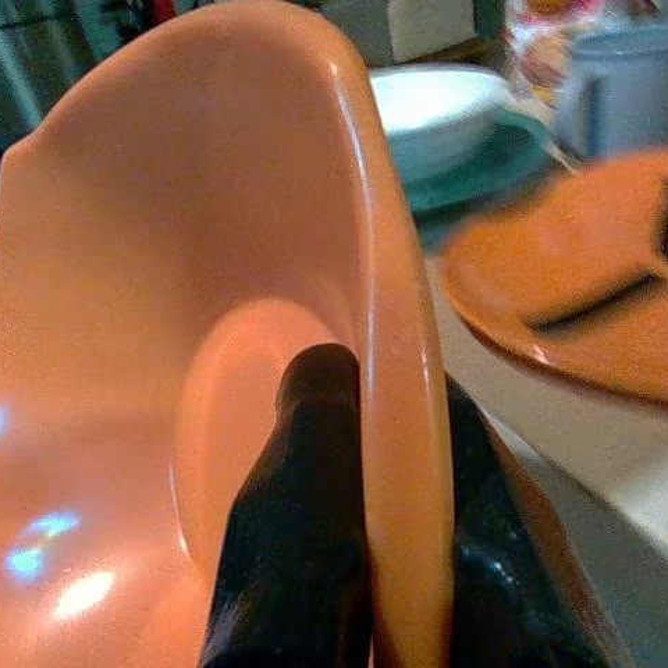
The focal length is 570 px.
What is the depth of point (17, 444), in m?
0.186
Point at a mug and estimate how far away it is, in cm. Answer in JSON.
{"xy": [625, 89], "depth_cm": 34.8}
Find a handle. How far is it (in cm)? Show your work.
Location: (575, 121)
Edge pixels: (576, 155), (578, 70)
Size in the image = sqrt((578 - 576)^2 + (155 - 70)^2) = 85 px
True size ≈ 5.2 cm
Depth = focal length * true size / size in the image = 570 * 5.2 / 85 = 34.9 cm
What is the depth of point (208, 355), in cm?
17.2
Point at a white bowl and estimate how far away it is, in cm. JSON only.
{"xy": [430, 124], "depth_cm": 30.0}
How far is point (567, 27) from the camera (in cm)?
51.1
